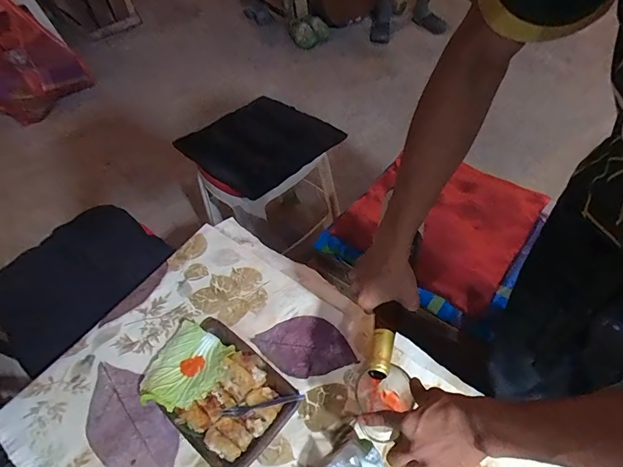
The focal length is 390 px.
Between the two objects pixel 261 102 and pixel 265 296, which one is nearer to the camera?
pixel 265 296

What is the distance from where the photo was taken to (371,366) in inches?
18.67

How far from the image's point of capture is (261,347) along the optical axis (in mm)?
685

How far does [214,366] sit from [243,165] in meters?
0.64

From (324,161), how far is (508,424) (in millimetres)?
1002

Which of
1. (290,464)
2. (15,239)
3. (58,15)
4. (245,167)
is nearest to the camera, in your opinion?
(290,464)

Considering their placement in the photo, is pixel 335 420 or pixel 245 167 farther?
pixel 245 167

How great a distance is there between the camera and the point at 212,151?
1.12 m

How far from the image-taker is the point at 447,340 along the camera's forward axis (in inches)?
34.09

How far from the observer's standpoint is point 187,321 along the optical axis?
27.15 inches

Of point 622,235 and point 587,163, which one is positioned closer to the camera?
point 622,235

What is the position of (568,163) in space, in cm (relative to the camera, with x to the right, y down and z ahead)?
(114.4, -31.4, 172.3)

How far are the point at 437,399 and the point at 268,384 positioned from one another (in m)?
0.30

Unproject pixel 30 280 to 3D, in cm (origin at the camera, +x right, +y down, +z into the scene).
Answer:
(-57.8, 9.7, 83.7)

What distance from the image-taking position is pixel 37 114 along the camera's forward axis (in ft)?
6.68

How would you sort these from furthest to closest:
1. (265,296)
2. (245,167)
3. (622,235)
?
(245,167) > (265,296) > (622,235)

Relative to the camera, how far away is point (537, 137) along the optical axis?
1649mm

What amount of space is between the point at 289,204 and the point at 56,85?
1120mm

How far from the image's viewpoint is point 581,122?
164.8 cm

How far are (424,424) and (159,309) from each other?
53.5 cm

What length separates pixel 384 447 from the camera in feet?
1.86

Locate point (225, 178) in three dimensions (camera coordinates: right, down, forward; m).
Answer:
(-0.234, -0.150, 1.098)

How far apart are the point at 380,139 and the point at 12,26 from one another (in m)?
1.59
